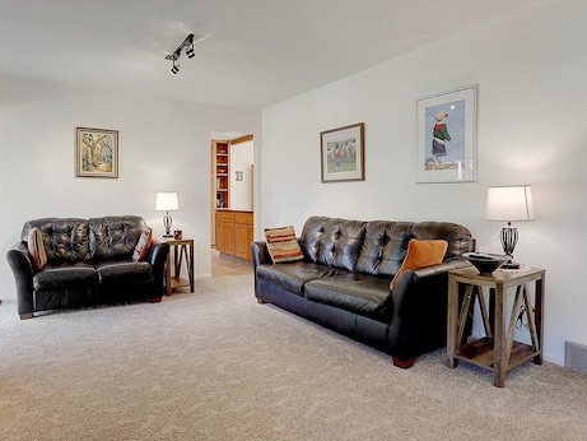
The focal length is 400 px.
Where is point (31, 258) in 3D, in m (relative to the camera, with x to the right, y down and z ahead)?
(-2.58, 0.37, 3.71)

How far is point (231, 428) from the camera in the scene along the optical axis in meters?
2.01

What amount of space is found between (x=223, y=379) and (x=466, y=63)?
3083 mm

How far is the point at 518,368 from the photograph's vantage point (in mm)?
2855

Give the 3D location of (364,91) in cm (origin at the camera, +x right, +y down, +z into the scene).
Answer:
(75, -139, 436)

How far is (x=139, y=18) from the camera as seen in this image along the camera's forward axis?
2.83 meters

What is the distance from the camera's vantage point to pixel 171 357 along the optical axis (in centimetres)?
284

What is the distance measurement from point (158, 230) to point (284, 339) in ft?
8.99

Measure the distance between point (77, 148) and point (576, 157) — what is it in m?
4.81

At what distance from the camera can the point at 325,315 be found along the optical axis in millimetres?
3331

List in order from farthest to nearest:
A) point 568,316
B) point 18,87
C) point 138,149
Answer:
1. point 138,149
2. point 18,87
3. point 568,316

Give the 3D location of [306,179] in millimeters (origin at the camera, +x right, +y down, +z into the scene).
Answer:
(149, -547, 5287)

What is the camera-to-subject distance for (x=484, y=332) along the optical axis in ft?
11.2

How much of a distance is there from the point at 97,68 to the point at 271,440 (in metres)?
3.78

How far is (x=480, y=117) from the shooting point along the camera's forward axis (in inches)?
132

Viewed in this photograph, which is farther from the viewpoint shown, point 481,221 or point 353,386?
point 481,221

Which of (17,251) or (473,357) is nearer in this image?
(473,357)

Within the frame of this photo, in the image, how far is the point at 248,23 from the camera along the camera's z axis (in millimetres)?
3022

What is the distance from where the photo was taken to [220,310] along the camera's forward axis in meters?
4.06

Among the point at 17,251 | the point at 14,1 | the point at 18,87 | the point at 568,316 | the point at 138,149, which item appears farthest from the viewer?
the point at 138,149

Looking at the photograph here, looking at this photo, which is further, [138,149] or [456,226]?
[138,149]

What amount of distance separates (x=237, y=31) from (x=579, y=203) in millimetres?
2737

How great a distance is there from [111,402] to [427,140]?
10.6 ft
